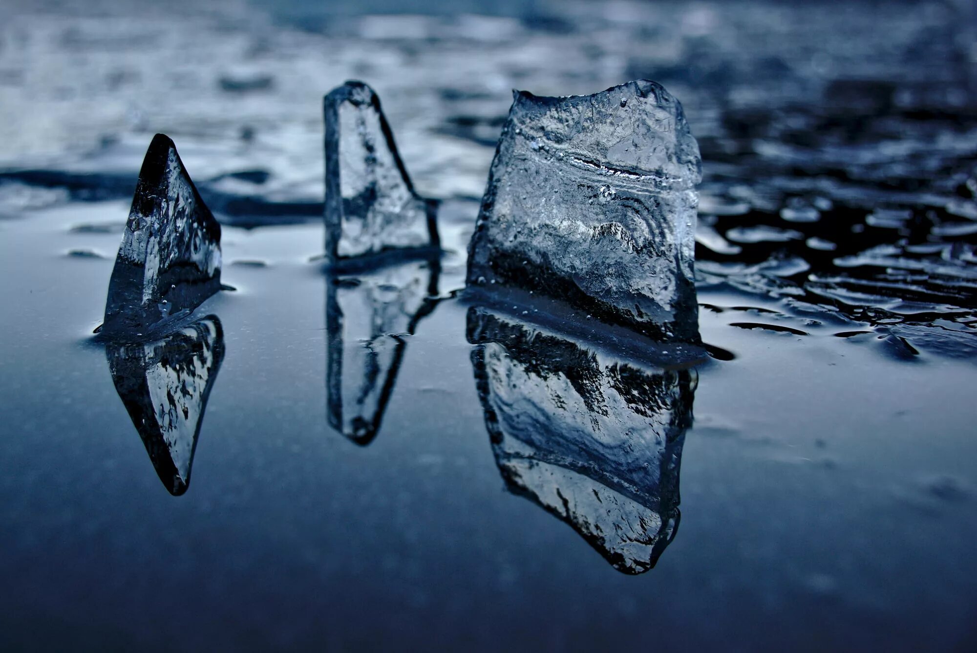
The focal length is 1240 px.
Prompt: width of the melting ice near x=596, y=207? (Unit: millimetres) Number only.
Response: 82

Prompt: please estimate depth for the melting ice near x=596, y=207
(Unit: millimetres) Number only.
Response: 419

